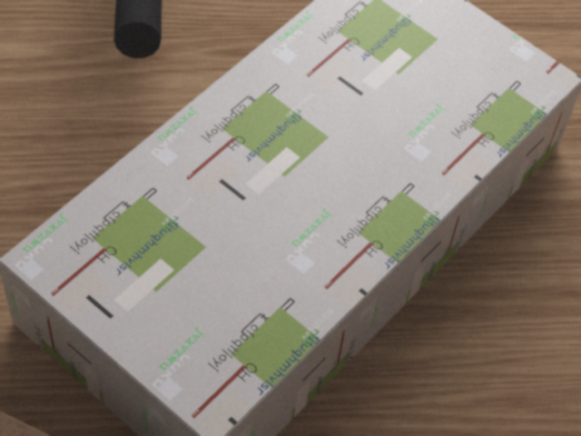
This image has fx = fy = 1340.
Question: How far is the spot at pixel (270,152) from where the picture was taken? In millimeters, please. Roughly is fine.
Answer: about 603 millimeters

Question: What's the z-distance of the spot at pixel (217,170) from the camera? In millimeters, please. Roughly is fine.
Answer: about 596 millimeters

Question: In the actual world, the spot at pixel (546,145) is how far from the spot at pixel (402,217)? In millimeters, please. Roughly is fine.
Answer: about 111 millimeters

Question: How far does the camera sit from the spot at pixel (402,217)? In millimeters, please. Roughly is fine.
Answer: about 588 millimeters

